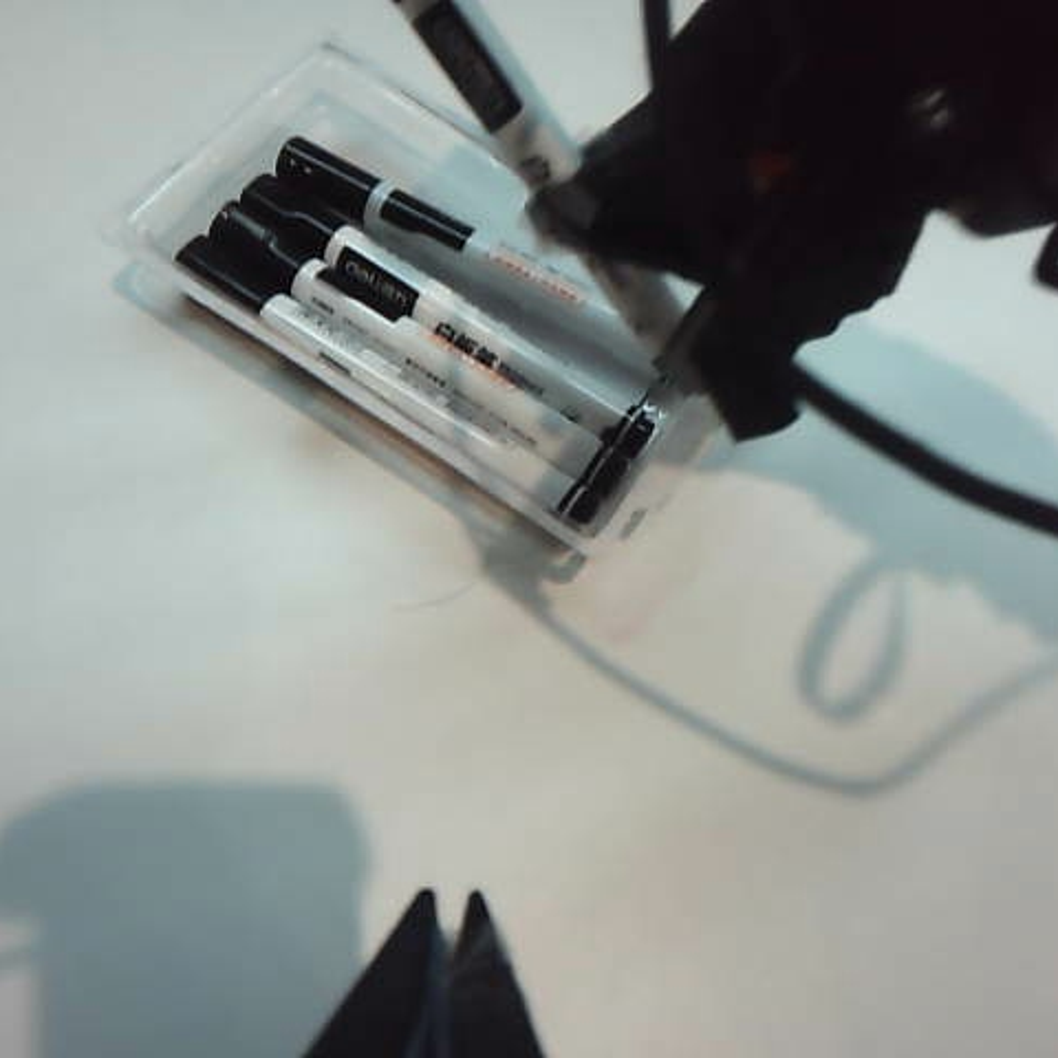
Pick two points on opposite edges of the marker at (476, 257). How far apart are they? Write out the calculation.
Actual span ~ 11.1 cm
Edges: (280, 156), (615, 329)
Span in pixels = sqrt((615 - 280)**2 + (329 - 156)**2) = 377 px
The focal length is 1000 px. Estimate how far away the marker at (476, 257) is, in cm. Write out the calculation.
Distance = focal length * actual span / span in pixels = 1000 * 11.1 / 377 = 29.4 cm
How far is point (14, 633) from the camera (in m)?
0.258
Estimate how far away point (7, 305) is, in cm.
29.6
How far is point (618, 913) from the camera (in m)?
0.251
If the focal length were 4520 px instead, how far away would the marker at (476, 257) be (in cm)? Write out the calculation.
Distance = focal length * actual span / span in pixels = 4520 * 11.1 / 377 = 133.1 cm
